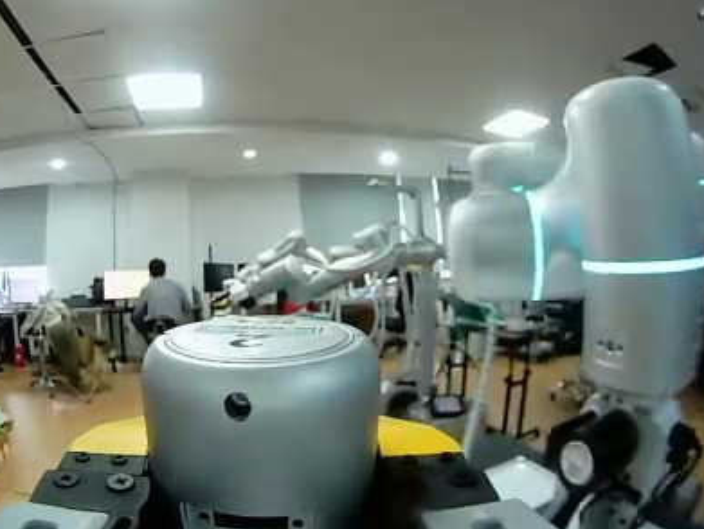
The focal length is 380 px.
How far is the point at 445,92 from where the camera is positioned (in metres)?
3.21

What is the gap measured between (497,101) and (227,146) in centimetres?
290.0

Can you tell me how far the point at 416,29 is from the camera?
2.19m

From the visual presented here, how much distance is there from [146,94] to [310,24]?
1.51 m

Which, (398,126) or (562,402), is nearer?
(562,402)

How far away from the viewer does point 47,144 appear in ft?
9.07

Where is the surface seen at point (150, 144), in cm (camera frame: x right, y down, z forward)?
(-204.8, -126.4, 341.7)

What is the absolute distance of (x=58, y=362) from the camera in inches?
103.67

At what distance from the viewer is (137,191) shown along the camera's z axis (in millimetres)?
4166

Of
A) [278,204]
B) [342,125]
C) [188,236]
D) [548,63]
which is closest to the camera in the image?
[548,63]

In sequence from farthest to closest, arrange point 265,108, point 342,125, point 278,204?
point 278,204, point 342,125, point 265,108

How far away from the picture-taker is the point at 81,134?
2.89 m

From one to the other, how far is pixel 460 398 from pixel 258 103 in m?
2.88

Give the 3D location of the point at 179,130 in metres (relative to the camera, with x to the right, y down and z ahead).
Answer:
(-1.642, -1.328, 3.280)

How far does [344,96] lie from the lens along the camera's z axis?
320.7 centimetres

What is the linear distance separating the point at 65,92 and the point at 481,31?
316.3cm

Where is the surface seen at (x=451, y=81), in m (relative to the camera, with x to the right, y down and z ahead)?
(0.928, -1.558, 2.990)

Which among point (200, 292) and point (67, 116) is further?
point (200, 292)

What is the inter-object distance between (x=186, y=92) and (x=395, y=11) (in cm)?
180.0

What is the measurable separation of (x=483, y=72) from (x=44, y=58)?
333.8 centimetres

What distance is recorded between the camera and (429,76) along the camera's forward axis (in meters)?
2.89

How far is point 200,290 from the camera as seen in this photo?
4.47 meters
